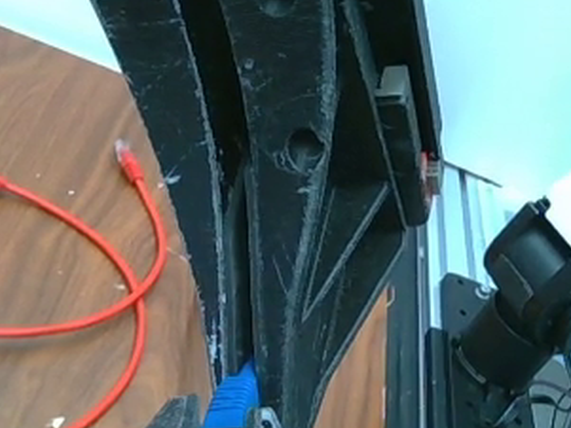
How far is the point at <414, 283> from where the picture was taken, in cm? 64.7
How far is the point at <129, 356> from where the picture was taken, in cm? 47.2
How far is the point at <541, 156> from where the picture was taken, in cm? 80.7
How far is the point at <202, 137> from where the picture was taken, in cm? 17.2
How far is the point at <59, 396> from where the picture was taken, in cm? 43.0
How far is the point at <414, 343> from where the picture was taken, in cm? 58.7
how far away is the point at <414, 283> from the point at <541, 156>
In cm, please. 25.7
